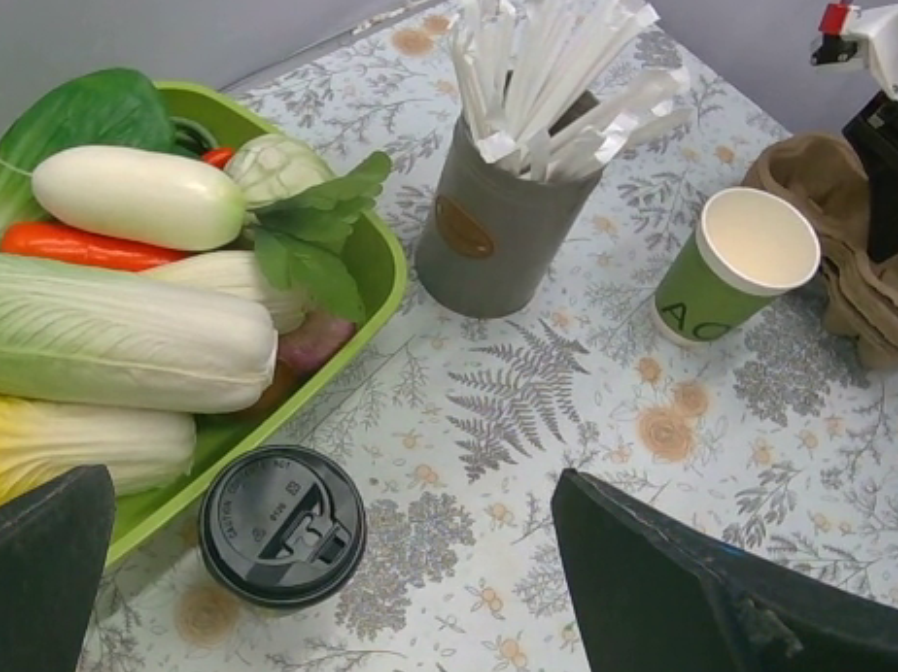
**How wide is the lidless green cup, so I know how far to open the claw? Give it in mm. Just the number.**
72

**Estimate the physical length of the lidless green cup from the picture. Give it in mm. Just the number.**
118

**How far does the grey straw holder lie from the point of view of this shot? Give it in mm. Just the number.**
521

